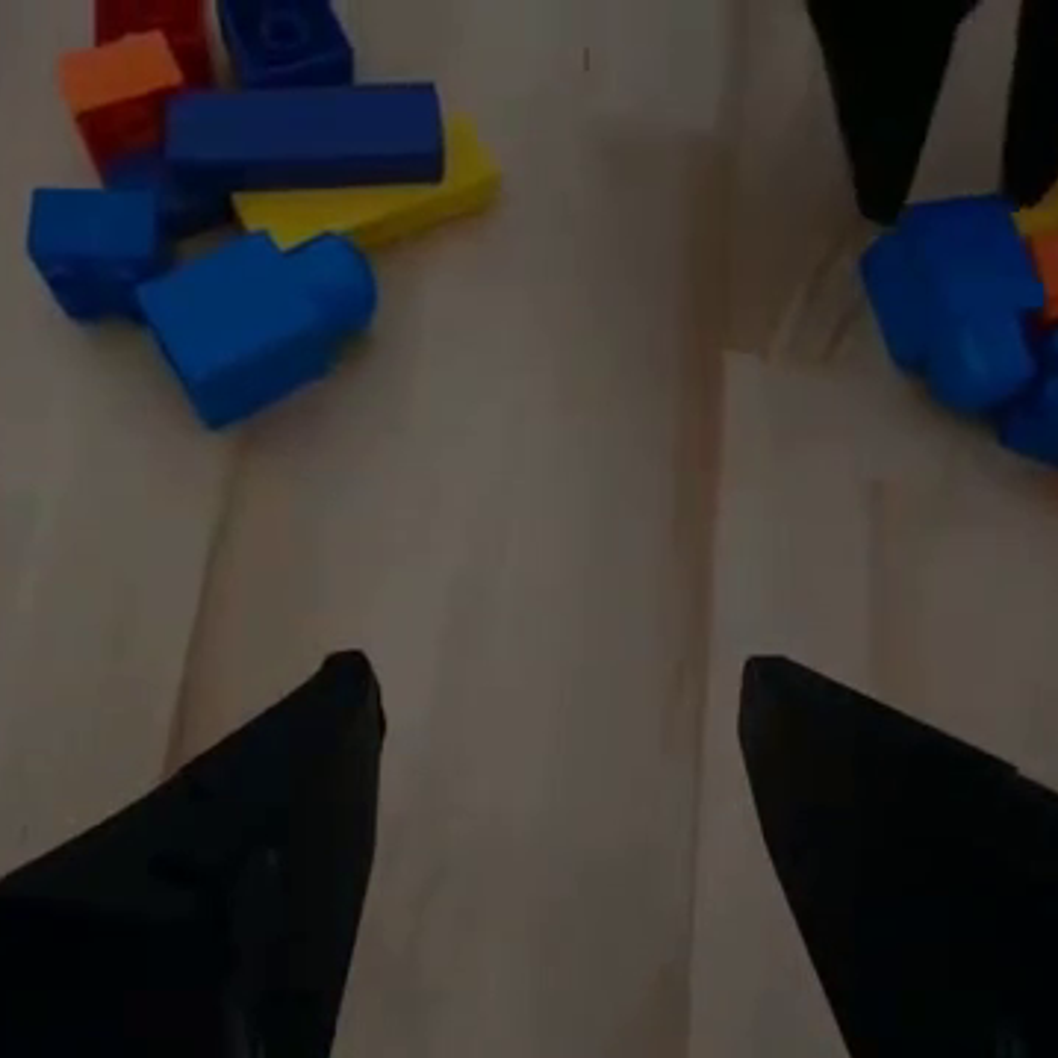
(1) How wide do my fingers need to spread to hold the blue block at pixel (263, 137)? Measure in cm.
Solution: About 2.8 cm
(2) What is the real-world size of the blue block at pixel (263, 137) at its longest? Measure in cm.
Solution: About 7.6 cm
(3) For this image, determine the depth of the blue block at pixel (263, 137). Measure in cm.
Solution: About 26.6 cm
